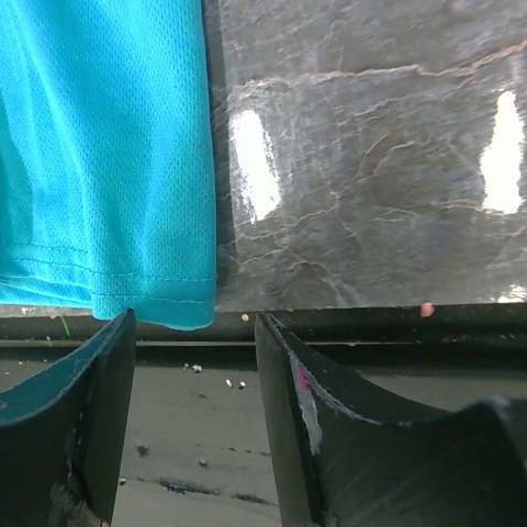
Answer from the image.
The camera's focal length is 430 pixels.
distance camera to the teal cloth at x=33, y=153 - 171 mm
lateral correction for the teal cloth - Left
